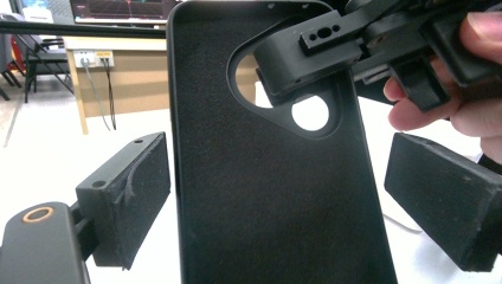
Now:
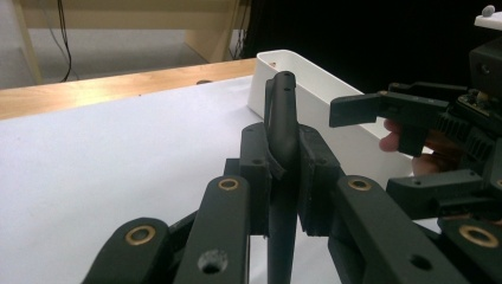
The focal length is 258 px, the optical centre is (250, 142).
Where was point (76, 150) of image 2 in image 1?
[60, 185]
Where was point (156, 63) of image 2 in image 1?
hidden
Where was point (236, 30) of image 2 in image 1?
hidden
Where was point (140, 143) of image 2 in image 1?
hidden
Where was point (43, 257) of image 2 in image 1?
out of view
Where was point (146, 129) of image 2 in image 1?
hidden
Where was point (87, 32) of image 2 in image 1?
[131, 115]
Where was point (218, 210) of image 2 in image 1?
on the gripper
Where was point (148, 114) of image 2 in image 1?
hidden
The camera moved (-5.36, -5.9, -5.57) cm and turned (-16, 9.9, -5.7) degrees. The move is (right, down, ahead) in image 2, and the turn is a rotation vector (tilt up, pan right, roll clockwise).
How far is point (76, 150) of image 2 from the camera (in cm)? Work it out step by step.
In image 1: (60, 185)
Lens distortion: small
Without the rotation = (60, 185) rotated by (16, -9.9, 5.7) degrees = (-21, 89)
Shift in x = -21 - 76 = -97 px
Pixels from centre = -21 - 250 = -271 px
Depth = (focal length × move right - pixels from centre × move ahead) / shift = (258 × (-5.36) - (-271) × (-5.57)) / (-97) = (-1382.88 - 1509.47) / (-97) = -2892.35 / (-97) = 29.8 cm
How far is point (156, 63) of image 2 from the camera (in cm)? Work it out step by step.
In image 1: hidden, so can't triangulate
Depth ≈ 186.6 cm
